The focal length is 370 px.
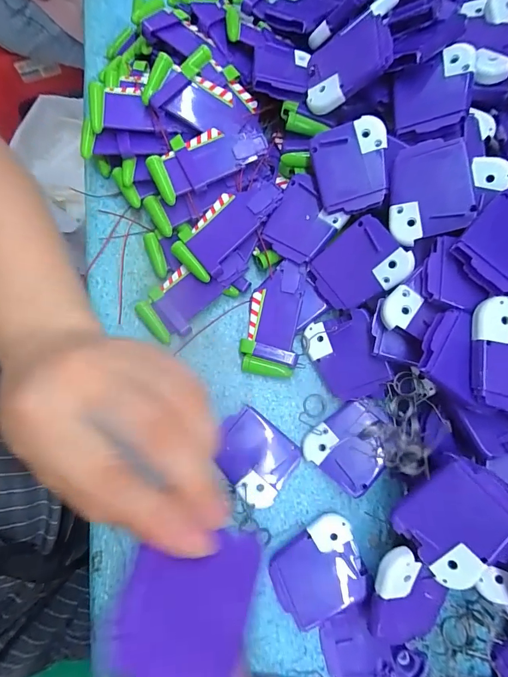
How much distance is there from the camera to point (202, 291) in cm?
28.7

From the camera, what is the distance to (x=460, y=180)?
9.21 inches

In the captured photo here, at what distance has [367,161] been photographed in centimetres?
25.5

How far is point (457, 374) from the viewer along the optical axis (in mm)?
217

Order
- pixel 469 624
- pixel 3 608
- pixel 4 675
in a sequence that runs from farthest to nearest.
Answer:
1. pixel 4 675
2. pixel 3 608
3. pixel 469 624

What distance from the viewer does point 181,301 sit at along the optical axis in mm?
290

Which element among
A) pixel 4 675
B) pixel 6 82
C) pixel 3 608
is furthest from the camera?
pixel 6 82

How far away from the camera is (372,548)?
0.843 feet

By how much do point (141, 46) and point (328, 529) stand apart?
0.407m

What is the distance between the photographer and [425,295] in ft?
0.771

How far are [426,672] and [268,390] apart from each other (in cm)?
20.6

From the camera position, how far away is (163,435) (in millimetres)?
133

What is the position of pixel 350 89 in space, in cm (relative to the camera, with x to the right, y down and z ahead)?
(6.9, -18.0, 26.5)

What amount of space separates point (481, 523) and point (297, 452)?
0.380 ft

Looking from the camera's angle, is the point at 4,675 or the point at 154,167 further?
the point at 4,675

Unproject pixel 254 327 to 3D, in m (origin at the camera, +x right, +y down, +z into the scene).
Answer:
(0.001, -0.009, 0.282)

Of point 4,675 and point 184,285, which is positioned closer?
point 184,285

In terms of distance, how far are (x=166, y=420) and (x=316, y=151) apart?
0.730ft

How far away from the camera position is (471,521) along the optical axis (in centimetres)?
20.6

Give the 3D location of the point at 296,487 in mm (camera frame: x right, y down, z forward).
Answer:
(31, 107, 266)

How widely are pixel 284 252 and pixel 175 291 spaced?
90mm

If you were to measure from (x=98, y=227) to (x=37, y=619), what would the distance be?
362mm

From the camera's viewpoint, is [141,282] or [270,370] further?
[141,282]
